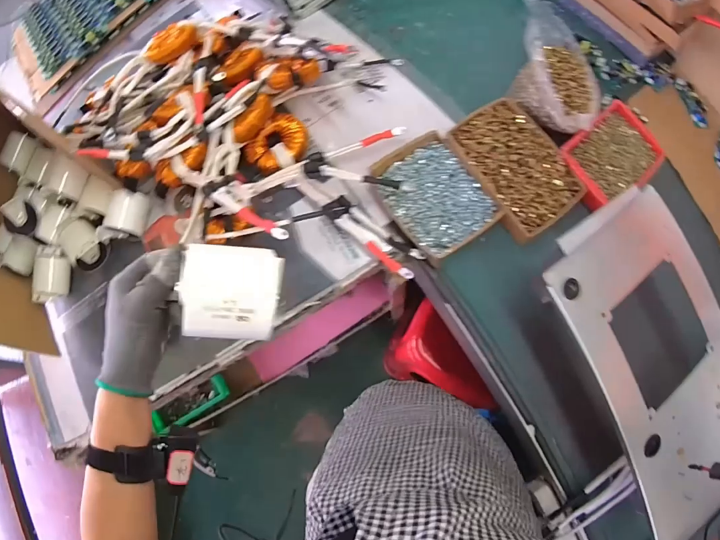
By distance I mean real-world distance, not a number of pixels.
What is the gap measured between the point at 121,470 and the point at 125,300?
15.4 cm

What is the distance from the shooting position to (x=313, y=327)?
100.8cm

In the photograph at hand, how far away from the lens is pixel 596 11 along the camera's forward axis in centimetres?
67.0

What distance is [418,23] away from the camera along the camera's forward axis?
0.75m

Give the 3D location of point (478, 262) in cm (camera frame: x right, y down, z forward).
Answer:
(18.1, -1.0, 60.8)

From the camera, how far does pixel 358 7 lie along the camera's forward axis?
0.74m

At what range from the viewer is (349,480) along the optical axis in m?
0.48

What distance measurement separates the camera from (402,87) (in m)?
0.69

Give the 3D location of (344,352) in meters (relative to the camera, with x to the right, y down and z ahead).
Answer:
(-0.044, 0.260, 1.290)

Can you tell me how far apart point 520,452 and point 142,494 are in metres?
0.59

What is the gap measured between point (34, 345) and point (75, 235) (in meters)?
0.23

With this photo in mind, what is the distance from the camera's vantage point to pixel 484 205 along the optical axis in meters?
0.60

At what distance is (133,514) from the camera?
27.8 centimetres

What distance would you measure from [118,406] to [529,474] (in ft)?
2.06

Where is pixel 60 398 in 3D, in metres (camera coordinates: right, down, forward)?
(-0.573, 0.267, 0.627)

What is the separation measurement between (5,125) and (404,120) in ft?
2.62

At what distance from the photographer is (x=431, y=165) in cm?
63.9

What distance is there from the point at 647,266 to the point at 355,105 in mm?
536
